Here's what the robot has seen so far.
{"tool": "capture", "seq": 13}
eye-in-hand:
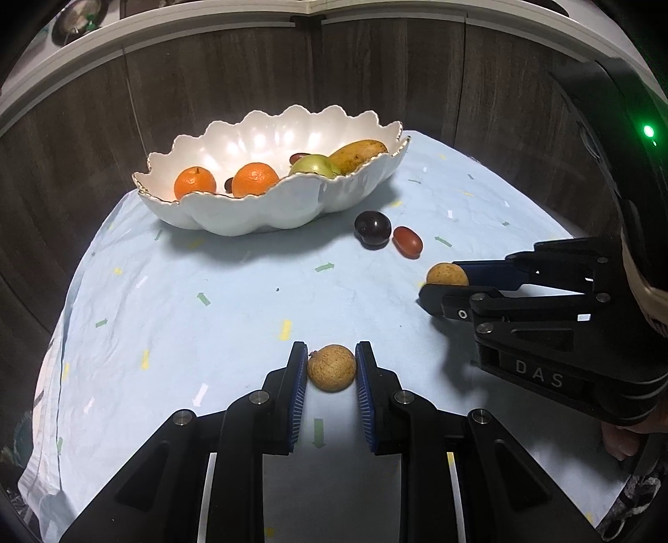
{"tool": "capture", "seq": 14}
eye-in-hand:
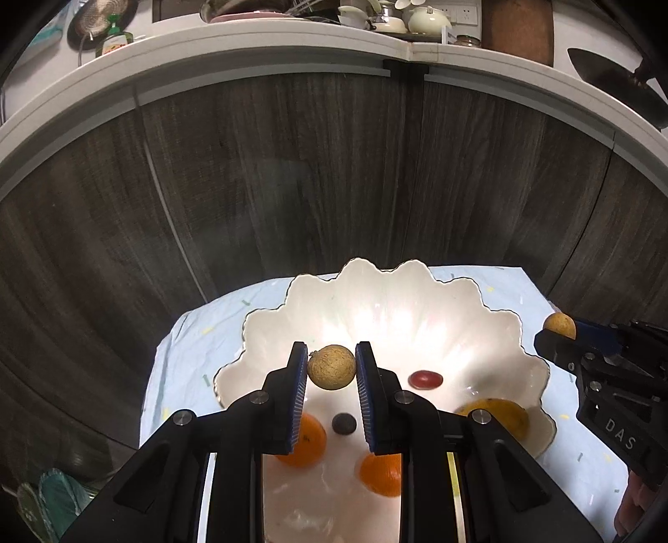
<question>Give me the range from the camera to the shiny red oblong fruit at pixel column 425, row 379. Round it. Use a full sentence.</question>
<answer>The camera is separated from the shiny red oblong fruit at pixel column 425, row 379 by 21 cm.</answer>
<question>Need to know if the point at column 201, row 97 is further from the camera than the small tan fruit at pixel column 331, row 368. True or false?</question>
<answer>true</answer>
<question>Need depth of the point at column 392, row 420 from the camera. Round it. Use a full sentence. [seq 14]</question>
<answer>The point at column 392, row 420 appears at a camera distance of 7 cm.</answer>
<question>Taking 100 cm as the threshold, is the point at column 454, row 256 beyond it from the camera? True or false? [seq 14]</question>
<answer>false</answer>
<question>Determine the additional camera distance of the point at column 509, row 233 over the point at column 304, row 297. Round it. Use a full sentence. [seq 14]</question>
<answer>The depth gap between the point at column 304, row 297 and the farther point at column 509, row 233 is 12 cm.</answer>
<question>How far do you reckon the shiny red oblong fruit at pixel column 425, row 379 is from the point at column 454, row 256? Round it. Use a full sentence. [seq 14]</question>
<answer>The distance from the shiny red oblong fruit at pixel column 425, row 379 to the point at column 454, row 256 is 35 cm.</answer>
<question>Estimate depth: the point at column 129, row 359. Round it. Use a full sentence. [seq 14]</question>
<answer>The picture puts the point at column 129, row 359 at a depth of 30 cm.</answer>
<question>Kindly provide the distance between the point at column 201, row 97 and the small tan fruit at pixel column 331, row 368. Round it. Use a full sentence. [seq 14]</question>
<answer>distance from the point at column 201, row 97 to the small tan fruit at pixel column 331, row 368 is roughly 29 cm</answer>
